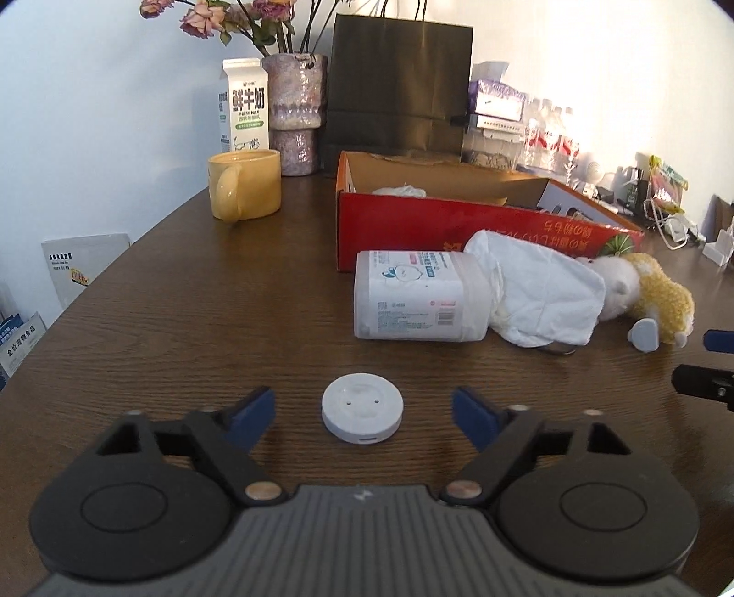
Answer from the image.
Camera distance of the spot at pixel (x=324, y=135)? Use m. It's about 0.577 m away.
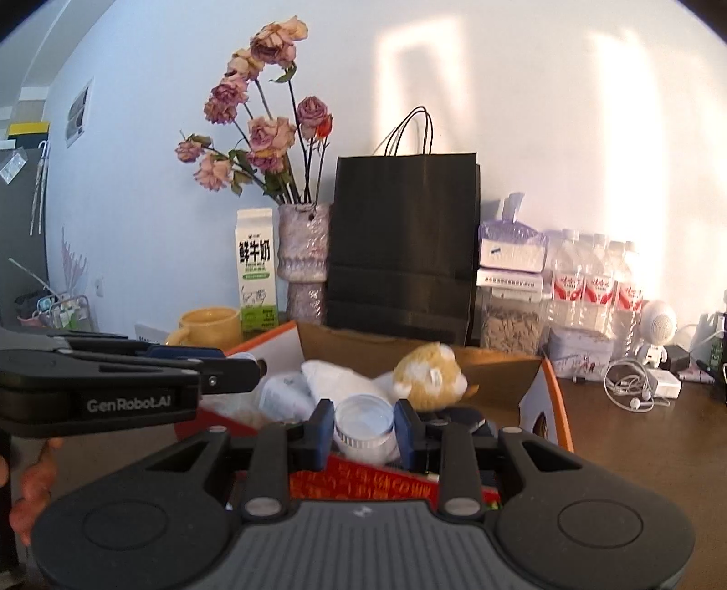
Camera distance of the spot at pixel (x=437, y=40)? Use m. It's about 0.548 m away.
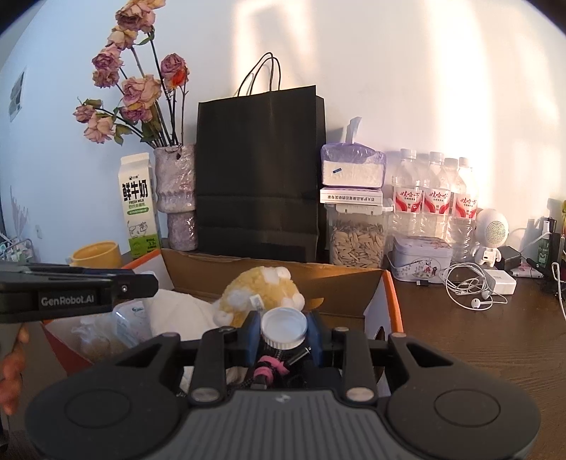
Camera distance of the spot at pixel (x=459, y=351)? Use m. It's about 0.244 m away.
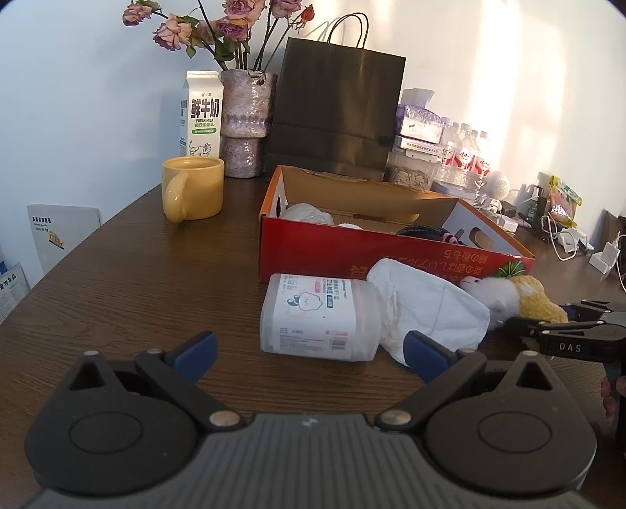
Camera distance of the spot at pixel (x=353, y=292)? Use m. It's about 0.218 m away.
